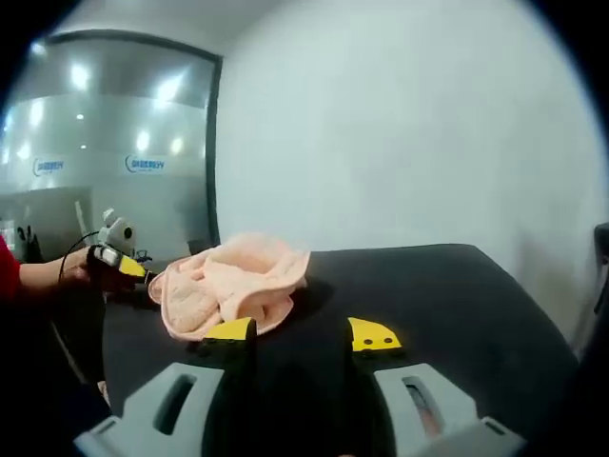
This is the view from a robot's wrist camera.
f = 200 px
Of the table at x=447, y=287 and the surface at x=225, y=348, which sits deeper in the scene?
The table at x=447, y=287, by depth.
